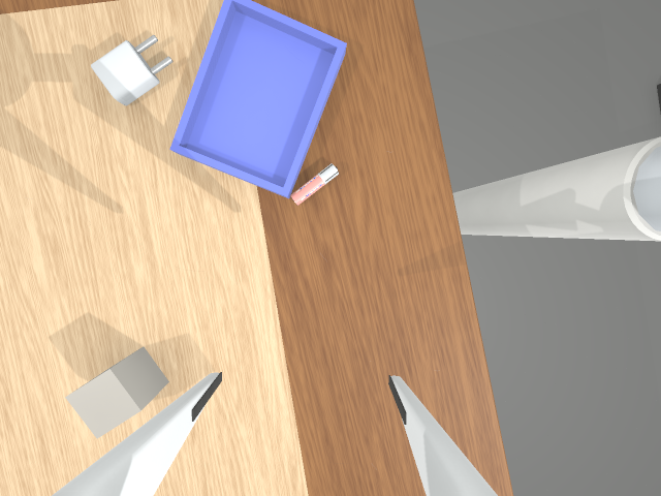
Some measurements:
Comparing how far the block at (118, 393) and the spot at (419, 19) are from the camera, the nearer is the block at (118, 393).
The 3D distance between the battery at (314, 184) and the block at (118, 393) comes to 214 mm.
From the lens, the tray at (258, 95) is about 225 mm away.
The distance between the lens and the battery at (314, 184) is 225 mm.
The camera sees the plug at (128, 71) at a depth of 208 mm.
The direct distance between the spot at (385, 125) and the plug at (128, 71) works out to 204 mm.
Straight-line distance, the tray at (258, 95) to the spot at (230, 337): 206 mm.
